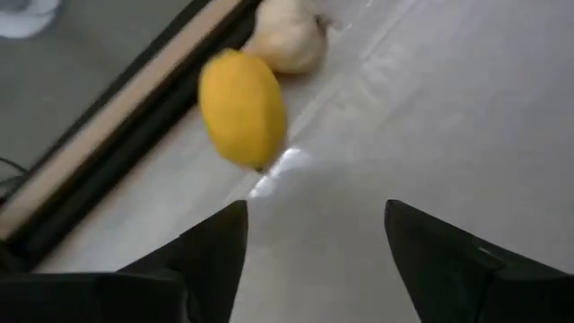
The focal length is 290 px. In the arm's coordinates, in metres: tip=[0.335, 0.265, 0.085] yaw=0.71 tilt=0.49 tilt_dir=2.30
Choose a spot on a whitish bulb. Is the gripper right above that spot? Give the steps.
Whitish bulb: at (288, 41)
Going straight down, the gripper lands at: (306, 211)
Error right in the picture ~ -0.011 m
Error up in the picture ~ 0.093 m
Picture right, in the arm's axes = (cos(yaw), sin(yaw)) = (cos(0.71), sin(0.71)) = (0.758, 0.652)
Picture up, in the arm's axes = (-sin(yaw), cos(yaw)) = (-0.652, 0.758)
Move = error right * picture right + error up * picture up = -0.011 * (0.758, 0.652) + 0.093 * (-0.652, 0.758) = (-0.069, 0.063) m
Goal = tip + move = (0.335, 0.265) + (-0.069, 0.063) = (0.266, 0.328) m
Length of the move = sqrt((-0.069)**2 + 0.063**2) = 0.093 m
Lined up (within 0.02 m)? 0.093 >= 0.02, so no
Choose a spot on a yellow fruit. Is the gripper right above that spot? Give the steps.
Yellow fruit: at (242, 107)
Going straight down, the gripper lands at: (306, 211)
Error right in the picture ~ -0.035 m
Error up in the picture ~ 0.055 m
Picture right, in the arm's axes = (cos(yaw), sin(yaw)) = (cos(0.71), sin(0.71)) = (0.758, 0.652)
Picture up, in the arm's axes = (-sin(yaw), cos(yaw)) = (-0.652, 0.758)
Move = error right * picture right + error up * picture up = -0.035 * (0.758, 0.652) + 0.055 * (-0.652, 0.758) = (-0.062, 0.019) m
Goal = tip + move = (0.335, 0.265) + (-0.062, 0.019) = (0.273, 0.284) m
Length of the move = sqrt((-0.062)**2 + 0.019**2) = 0.065 m
Lined up (within 0.02 m)? 0.065 >= 0.02, so no
